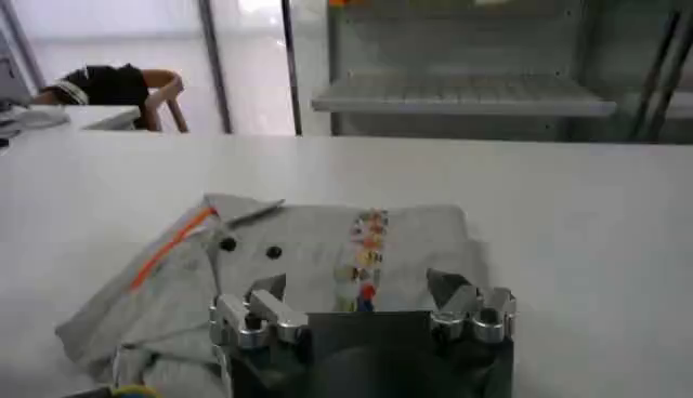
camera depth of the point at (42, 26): 1980 millimeters.
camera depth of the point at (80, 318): 256 millimeters.
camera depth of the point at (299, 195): 462 millimeters.
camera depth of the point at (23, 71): 2114 millimeters.
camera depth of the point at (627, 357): 236 millimeters.
